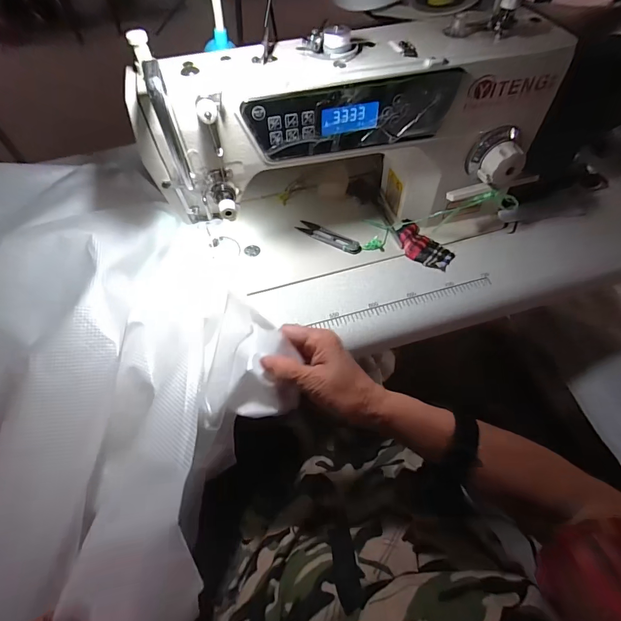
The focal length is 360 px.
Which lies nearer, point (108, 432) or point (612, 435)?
point (108, 432)

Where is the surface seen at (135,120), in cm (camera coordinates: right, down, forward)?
(-14.8, -16.1, 30.7)

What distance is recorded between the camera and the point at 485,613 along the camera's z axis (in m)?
0.241

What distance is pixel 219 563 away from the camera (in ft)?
1.405

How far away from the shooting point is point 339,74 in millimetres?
319

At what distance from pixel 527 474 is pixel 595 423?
0.299 m

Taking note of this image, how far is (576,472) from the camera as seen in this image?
0.300 metres

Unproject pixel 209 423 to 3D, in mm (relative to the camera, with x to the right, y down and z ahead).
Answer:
(-96, 107, 344)

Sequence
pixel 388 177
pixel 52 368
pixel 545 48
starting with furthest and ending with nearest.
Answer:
pixel 388 177, pixel 545 48, pixel 52 368

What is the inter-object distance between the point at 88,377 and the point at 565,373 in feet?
2.126

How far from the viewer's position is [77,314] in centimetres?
30.6

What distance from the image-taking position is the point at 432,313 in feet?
1.406

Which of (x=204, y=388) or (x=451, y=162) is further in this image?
(x=451, y=162)

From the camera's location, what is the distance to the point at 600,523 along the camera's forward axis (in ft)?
0.867

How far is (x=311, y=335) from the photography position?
33.2cm

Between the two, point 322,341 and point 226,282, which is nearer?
point 322,341

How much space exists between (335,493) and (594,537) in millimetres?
280

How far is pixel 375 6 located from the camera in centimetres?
65.3

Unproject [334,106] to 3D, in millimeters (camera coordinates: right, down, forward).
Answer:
(22, -187, 332)

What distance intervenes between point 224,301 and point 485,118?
1.146 ft

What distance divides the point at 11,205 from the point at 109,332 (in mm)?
292

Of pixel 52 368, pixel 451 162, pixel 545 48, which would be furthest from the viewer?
pixel 451 162

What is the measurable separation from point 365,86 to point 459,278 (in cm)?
24.3
